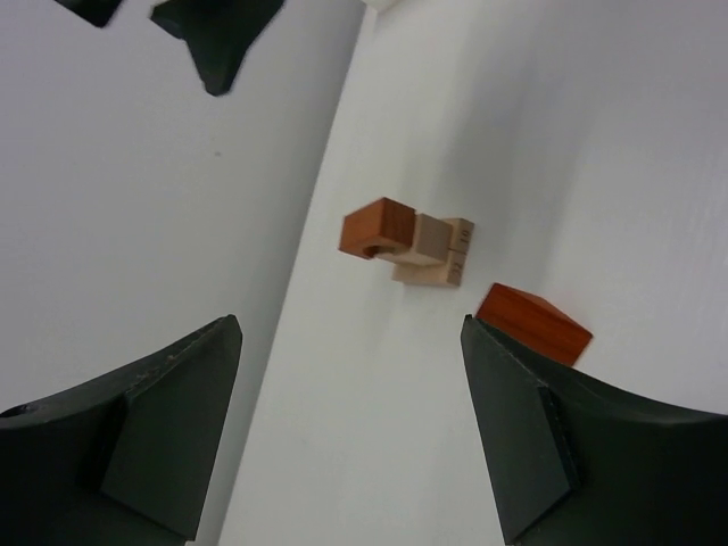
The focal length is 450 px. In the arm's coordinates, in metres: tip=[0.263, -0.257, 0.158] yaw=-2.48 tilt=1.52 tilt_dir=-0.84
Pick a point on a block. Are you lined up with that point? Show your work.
Block: at (519, 313)
Spot straight below the gripper: (617, 401)
Offset right in the picture: about -0.020 m
Offset up in the picture: about 0.050 m
Picture right, in the arm's axes = (cos(yaw), sin(yaw)) = (cos(-2.48), sin(-2.48)) = (-0.789, -0.614)
Picture up, in the arm's axes = (-sin(yaw), cos(yaw)) = (0.614, -0.789)
Move = offset right * picture right + offset up * picture up = -0.020 * (-0.789, -0.614) + 0.050 * (0.614, -0.789) = (0.046, -0.027) m
Goal = tip + move = (0.263, -0.257) + (0.046, -0.027) = (0.309, -0.284) m
Distance to move = sqrt(0.046^2 + (-0.027)^2) = 0.053 m
Lined up (within 0.02 m)? 0.053 >= 0.02, so no
